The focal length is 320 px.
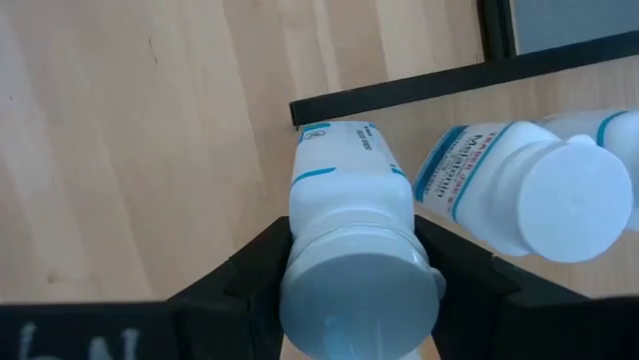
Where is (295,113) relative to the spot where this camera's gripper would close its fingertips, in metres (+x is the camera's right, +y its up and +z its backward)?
(-0.022, 0.048, -0.035)

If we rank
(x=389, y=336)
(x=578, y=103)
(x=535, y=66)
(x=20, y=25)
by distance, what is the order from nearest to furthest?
1. (x=389, y=336)
2. (x=535, y=66)
3. (x=578, y=103)
4. (x=20, y=25)

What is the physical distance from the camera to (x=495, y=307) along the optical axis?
0.201ft

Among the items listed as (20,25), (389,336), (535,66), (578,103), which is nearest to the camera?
(389,336)

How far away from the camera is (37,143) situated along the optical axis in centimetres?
31.0

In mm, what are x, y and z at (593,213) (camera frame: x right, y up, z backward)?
(89, -11, -104)

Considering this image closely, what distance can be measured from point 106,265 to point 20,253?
0.275 ft

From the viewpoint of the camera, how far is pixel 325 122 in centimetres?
14.7

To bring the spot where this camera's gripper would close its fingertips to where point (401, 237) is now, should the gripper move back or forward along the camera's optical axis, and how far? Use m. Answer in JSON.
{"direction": "back", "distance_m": 0.031}

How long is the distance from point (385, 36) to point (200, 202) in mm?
246

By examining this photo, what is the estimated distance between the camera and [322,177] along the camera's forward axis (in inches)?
3.54

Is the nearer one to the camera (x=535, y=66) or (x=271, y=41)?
(x=535, y=66)

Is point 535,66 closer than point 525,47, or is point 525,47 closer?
point 535,66

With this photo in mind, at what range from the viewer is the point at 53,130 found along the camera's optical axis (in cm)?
30.9

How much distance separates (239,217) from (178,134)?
0.331 feet

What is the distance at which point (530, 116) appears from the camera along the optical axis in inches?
7.16

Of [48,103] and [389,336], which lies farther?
[48,103]

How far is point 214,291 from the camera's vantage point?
60 mm

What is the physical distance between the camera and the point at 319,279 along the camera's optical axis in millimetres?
71

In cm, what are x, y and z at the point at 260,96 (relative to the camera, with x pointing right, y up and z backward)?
(-5.8, 8.1, -31.5)

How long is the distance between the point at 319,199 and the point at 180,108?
0.273 meters

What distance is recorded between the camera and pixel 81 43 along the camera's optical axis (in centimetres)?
30.1

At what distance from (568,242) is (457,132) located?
2.98 inches

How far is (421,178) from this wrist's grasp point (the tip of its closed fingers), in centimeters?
8.2

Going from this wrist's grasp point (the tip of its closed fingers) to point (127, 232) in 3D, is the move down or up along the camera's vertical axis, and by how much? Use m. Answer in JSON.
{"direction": "down", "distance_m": 0.035}

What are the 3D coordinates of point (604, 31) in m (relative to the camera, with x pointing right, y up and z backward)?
(0.276, 0.143, -0.311)

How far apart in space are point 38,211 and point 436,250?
38.9 cm
